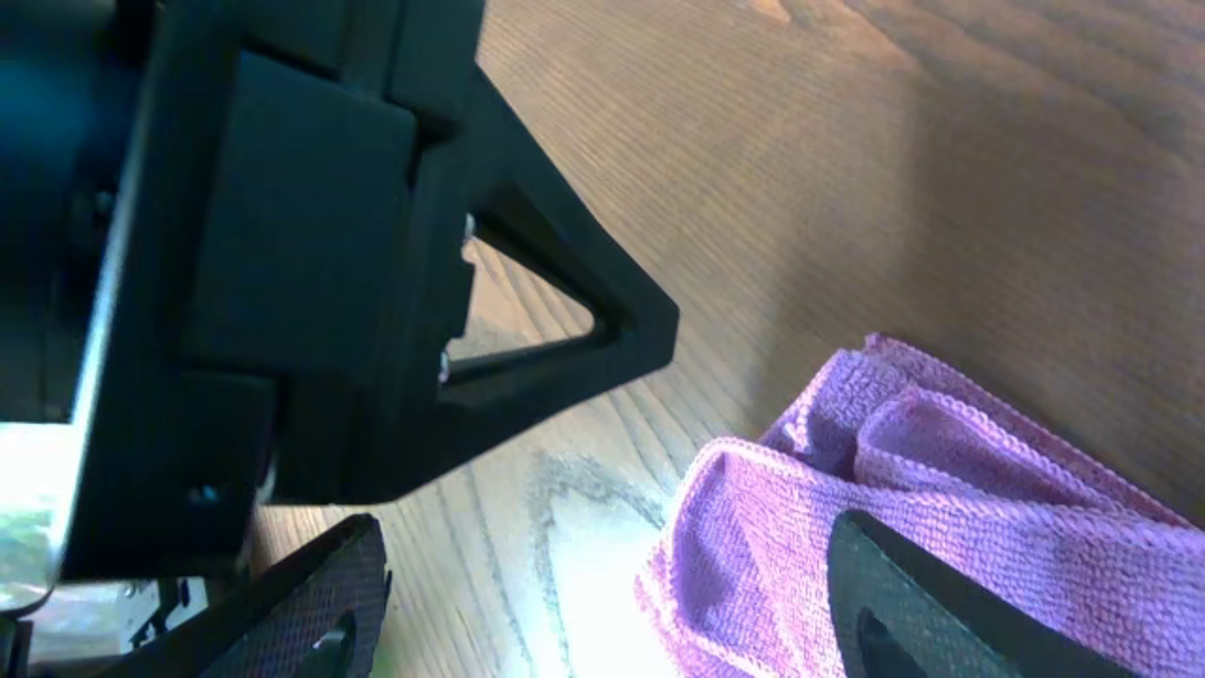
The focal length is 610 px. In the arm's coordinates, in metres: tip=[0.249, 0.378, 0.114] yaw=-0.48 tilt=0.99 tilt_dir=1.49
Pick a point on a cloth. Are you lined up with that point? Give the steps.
Cloth: at (897, 443)
Spot straight below the gripper: (595, 560)
Error right in the image ≈ 0.039 m
Error up in the image ≈ 0.036 m
Image right, in the arm's axes = (cos(yaw), sin(yaw)) = (cos(-0.48), sin(-0.48)) = (0.887, -0.462)
Image up, in the arm's axes = (-sin(yaw), cos(yaw)) = (0.462, 0.887)
Move = error right × image right + error up × image up = 0.039 × (0.887, -0.462) + 0.036 × (0.462, 0.887) = (0.051, 0.014) m
Goal = tip + move = (0.249, 0.378) + (0.051, 0.014) = (0.300, 0.392) m
Length of the move = √(0.051² + 0.014²) = 0.053 m
Lined up (within 0.02 m)? 0.053 ≥ 0.02, so no
